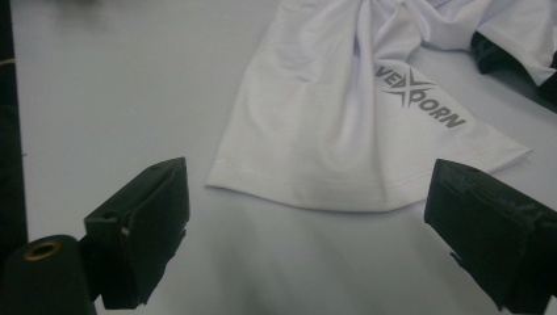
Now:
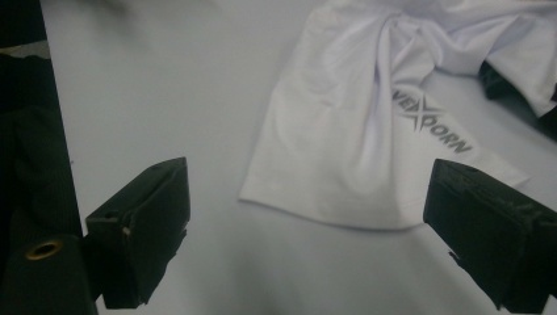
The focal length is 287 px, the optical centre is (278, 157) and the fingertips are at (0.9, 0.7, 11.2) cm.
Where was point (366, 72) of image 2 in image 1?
[345, 44]
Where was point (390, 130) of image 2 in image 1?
[373, 103]
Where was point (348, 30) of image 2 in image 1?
[328, 7]
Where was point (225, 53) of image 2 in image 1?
[196, 37]
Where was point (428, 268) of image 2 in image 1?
[420, 253]
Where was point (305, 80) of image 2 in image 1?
[279, 57]
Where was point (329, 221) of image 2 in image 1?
[307, 205]
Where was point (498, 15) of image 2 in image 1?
out of view
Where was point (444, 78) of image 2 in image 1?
[433, 53]
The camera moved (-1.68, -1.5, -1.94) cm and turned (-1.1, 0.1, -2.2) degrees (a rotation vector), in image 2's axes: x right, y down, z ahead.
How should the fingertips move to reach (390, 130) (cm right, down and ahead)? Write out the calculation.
In image 1: (373, 103)
Lens distortion: small
With the camera's turn undone = (373, 103) rotated by (1.1, -0.1, 2.2) degrees = (375, 101)
Shift in y = 101 - 130 = -29 px
Pixels from centre = 101 - 157 = -56 px
Depth = (focal length × move down - pixels from centre × move ahead) / shift = (287 × (-1.5) - (-56) × (-1.94)) / (-29) = (-430.5 - 108.64) / (-29) = -539.14 / (-29) = 18.6 cm
Right of the camera = (x - centre x) × depth / focal length = (390 - 278) × 18.6 / 287 = 7.3 cm
Down from the camera = (y - centre y) × depth / focal length = (130 - 157) × 18.6 / 287 = -1.7 cm
From the fingertips = (right, down, depth) - fingertips = (7.3, -1.7, 18.6) - (0.9, 0.7, 11.2) = (6.4, -2.4, 7.4) cm
If I closed now, would that point be between the fingertips? no
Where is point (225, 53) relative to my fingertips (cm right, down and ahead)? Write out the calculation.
In image 1: (196, 37)
Lens distortion: small
With the camera's turn undone = (196, 37) rotated by (1.1, -0.1, 2.2) degrees = (200, 27)
Shift in y = 27 - 53 = -26 px
Pixels from centre = 27 - 157 = -130 px
Depth = (focal length × move down - pixels from centre × move ahead) / shift = (287 × (-1.5) - (-130) × (-1.94)) / (-26) = (-430.5 - 252.2) / (-26) = -682.7 / (-26) = 26.3 cm
Right of the camera = (x - centre x) × depth / focal length = (225 - 278) × 26.3 / 287 = -4.9 cm
Down from the camera = (y - centre y) × depth / focal length = (53 - 157) × 26.3 / 287 = -9.5 cm
From the fingertips = (right, down, depth) - fingertips = (-4.9, -9.5, 26.3) - (0.9, 0.7, 11.2) = (-5.8, -10.2, 15.1) cm
If I closed now, would that point be between the fingertips? no
